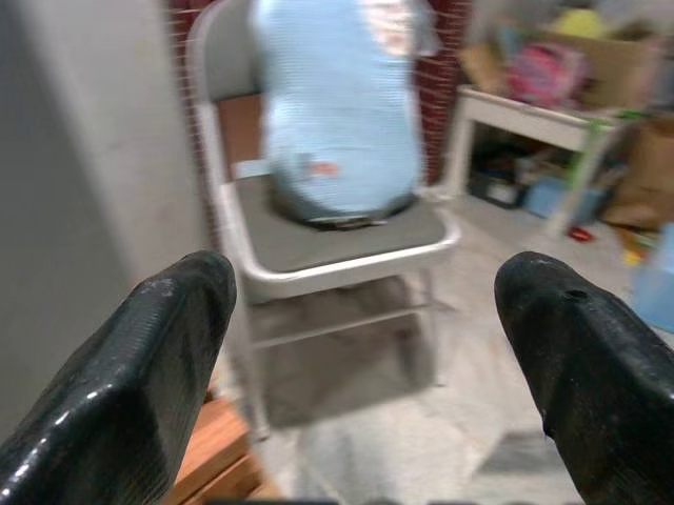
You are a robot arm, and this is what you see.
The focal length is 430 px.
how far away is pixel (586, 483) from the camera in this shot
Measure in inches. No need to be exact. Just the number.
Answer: 3
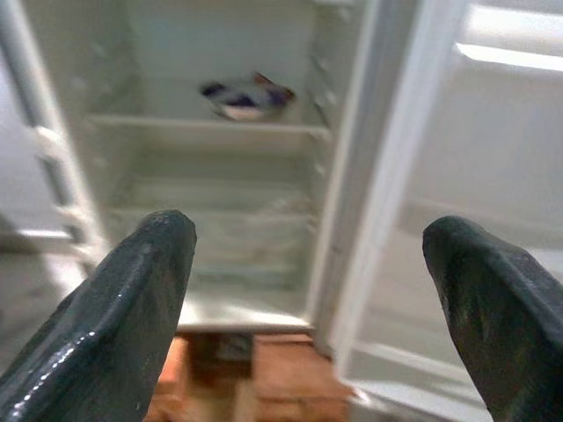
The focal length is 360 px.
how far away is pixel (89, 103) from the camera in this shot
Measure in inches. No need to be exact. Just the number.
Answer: 21
